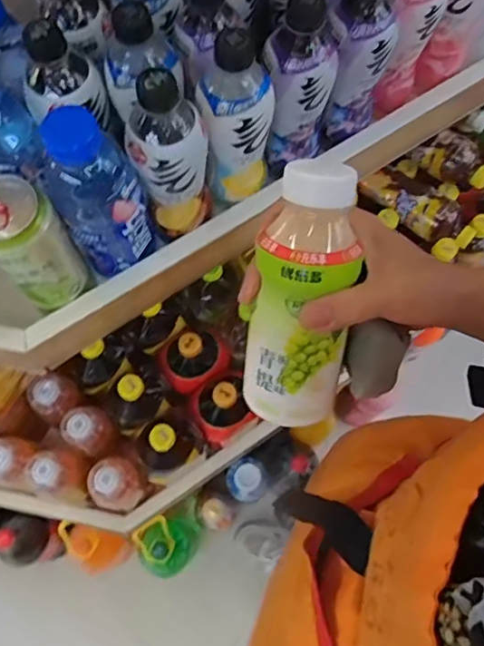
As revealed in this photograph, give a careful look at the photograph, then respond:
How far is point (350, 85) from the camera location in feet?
1.649

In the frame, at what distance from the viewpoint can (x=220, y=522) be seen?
3.614 feet

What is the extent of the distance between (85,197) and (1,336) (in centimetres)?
16.5

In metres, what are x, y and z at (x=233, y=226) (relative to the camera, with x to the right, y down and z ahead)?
(-0.009, -0.096, 0.538)

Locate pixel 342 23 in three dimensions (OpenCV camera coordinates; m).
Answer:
(0.085, -0.254, 0.453)

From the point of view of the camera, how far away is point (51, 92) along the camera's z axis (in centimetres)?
42.7

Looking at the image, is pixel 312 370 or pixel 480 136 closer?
pixel 312 370

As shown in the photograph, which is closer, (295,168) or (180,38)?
(295,168)

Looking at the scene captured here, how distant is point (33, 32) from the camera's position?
393 millimetres

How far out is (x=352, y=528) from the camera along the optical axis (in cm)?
45.5

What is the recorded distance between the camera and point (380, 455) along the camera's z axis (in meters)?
0.530

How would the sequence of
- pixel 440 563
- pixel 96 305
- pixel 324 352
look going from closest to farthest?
pixel 440 563 → pixel 324 352 → pixel 96 305

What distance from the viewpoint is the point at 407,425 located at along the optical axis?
1.817ft

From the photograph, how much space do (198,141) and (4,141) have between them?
0.504 ft

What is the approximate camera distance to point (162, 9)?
0.465 meters

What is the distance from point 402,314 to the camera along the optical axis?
0.324 meters

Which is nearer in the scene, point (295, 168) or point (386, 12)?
point (295, 168)

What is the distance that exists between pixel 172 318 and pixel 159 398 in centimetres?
11.7

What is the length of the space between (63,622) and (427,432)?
1155mm

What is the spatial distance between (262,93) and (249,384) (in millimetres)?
240

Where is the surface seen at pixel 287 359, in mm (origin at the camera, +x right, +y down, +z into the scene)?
(27, 21, 324)

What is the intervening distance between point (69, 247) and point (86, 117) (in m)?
0.122

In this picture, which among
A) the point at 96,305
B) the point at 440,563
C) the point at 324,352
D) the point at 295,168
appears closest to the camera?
the point at 440,563
